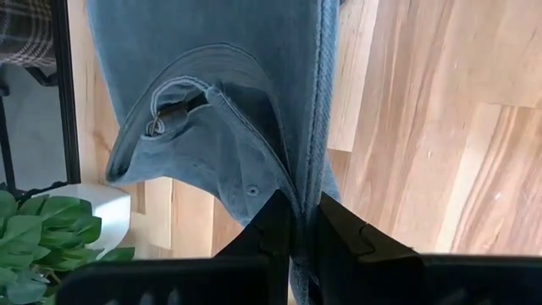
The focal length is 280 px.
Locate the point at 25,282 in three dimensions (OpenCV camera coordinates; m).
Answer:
(-0.202, 0.105, 0.221)

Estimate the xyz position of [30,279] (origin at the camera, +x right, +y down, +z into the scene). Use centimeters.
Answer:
(-19.7, 10.2, 22.0)

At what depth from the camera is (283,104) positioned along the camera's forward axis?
0.097 metres

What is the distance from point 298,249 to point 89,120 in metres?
0.331

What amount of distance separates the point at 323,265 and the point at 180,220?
0.879 ft

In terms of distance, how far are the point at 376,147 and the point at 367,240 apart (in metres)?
0.192

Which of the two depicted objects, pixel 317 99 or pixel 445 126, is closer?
pixel 317 99

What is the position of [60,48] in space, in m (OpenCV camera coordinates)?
(-0.243, -0.118, 0.308)

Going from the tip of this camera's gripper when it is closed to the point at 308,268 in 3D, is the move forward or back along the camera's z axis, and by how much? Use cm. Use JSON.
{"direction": "back", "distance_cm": 2.5}

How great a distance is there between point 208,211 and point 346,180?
152 millimetres

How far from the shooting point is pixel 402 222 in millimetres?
250

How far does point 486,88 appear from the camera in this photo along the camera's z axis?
212 millimetres

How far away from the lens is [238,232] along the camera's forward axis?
29.7 cm

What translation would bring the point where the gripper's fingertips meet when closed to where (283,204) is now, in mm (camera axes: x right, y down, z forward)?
(-8, -2, -20)

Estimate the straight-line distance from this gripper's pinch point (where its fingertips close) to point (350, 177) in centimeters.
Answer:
15.6

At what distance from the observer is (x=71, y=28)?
29.9 cm

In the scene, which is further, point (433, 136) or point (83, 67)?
point (83, 67)

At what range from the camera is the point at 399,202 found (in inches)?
9.73

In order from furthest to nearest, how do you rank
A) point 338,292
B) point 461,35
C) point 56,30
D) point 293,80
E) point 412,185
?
point 56,30 → point 412,185 → point 461,35 → point 293,80 → point 338,292

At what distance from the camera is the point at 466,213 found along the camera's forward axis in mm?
235

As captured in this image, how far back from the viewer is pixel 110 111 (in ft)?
1.010

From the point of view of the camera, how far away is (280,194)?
100mm

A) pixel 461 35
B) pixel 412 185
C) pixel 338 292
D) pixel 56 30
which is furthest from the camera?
pixel 56 30

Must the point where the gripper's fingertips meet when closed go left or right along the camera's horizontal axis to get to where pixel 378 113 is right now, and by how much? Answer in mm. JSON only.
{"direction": "right", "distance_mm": 79}

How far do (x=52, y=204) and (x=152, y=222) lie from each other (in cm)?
11.2

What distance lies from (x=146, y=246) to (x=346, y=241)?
1.102 ft

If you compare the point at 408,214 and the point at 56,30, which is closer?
the point at 408,214
